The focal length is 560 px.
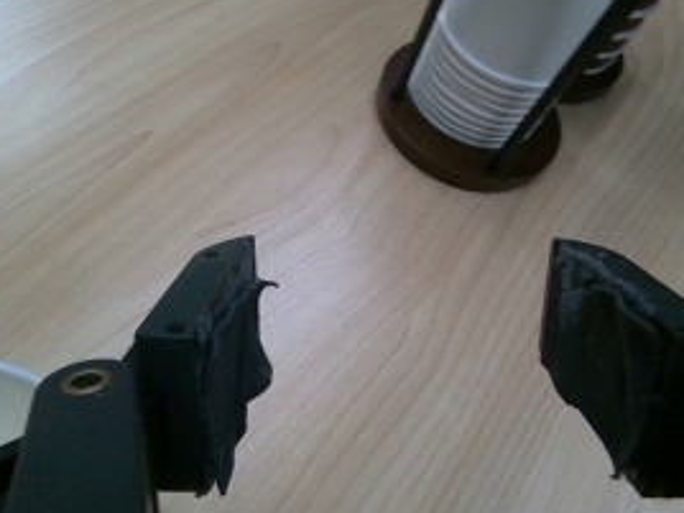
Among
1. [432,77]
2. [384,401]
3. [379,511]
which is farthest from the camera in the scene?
[432,77]

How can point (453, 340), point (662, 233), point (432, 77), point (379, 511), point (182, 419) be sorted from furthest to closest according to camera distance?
point (662, 233) → point (432, 77) → point (453, 340) → point (379, 511) → point (182, 419)

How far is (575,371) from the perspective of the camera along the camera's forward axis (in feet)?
0.300

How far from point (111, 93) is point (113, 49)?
31 mm

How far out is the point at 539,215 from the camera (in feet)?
0.969

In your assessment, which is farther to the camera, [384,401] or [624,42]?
[624,42]

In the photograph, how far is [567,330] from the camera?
3.67 inches

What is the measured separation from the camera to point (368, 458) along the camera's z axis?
0.697ft

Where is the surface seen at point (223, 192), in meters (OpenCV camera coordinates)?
(-0.055, -0.030, 0.259)

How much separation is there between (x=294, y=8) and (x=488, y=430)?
0.262 meters

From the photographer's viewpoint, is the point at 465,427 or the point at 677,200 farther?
the point at 677,200

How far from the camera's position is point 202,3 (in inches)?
12.65

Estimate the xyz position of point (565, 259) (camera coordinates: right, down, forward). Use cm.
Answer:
(3.8, 0.0, 9.5)

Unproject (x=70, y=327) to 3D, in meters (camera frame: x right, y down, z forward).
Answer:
(-0.105, 0.028, 0.213)

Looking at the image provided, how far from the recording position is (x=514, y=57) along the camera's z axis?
9.74 inches

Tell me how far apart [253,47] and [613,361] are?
0.280m

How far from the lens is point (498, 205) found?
29.3cm

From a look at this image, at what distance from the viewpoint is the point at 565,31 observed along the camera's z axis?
0.236 meters

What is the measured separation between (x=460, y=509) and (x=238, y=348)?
0.164 meters

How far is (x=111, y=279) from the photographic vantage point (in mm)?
226

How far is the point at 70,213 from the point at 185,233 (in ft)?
0.158

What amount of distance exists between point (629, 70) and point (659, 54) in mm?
42

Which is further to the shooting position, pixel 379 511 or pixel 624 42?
pixel 624 42
